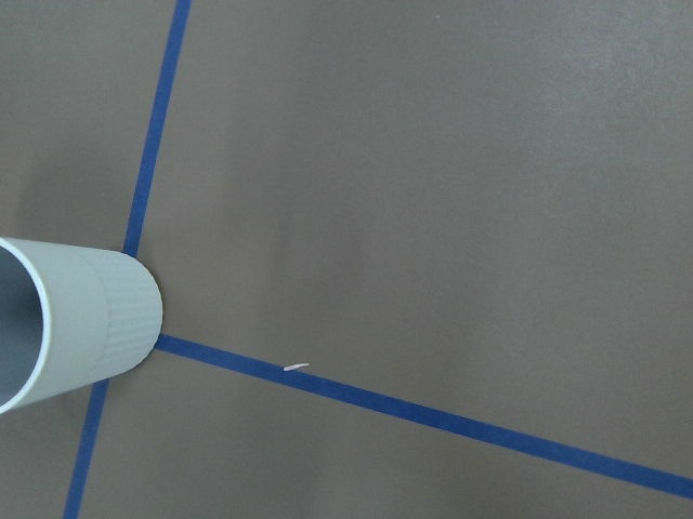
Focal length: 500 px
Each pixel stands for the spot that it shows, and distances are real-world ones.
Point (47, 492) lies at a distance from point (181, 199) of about 20.5 cm.
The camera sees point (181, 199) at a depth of 30.7 cm.
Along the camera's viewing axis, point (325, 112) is 29.3 cm out.
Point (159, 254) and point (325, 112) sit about 13.3 cm from each other.
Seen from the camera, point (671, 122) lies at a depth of 25.9 cm.
